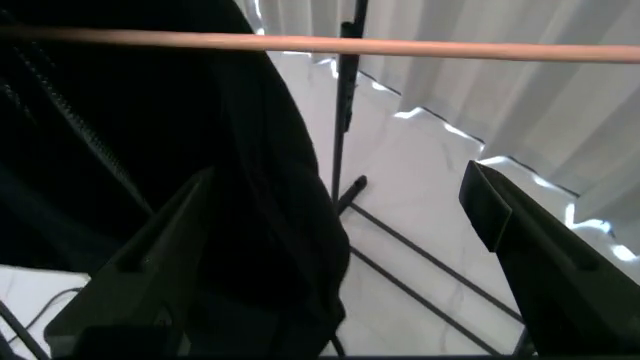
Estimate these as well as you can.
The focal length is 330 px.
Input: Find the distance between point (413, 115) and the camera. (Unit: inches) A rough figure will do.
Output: About 58 in.
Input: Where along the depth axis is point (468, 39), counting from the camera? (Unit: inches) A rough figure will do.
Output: About 46 in.
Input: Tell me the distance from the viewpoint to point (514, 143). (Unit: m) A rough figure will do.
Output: About 1.28 m.
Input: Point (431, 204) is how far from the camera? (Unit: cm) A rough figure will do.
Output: About 121 cm.
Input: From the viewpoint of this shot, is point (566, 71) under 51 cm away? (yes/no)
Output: No.
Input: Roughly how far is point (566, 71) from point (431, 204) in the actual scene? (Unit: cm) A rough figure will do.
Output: About 60 cm.
